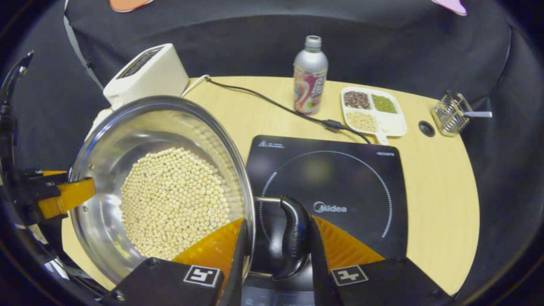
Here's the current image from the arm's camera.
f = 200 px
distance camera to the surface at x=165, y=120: 20.2 centimeters
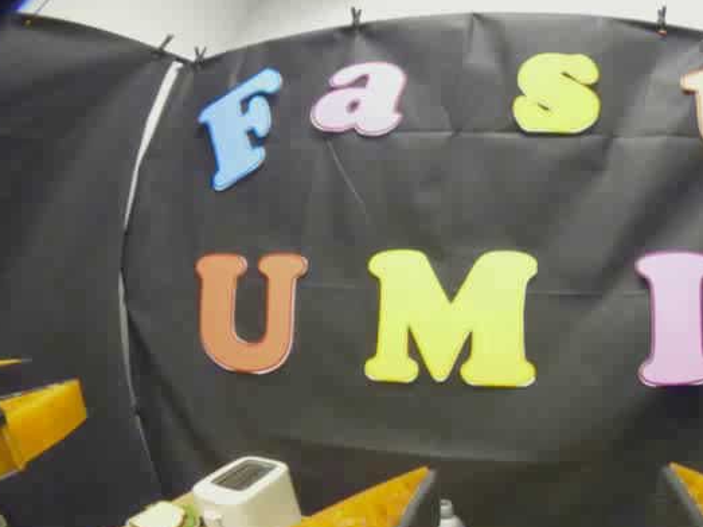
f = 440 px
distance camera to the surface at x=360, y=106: 111.7 centimeters
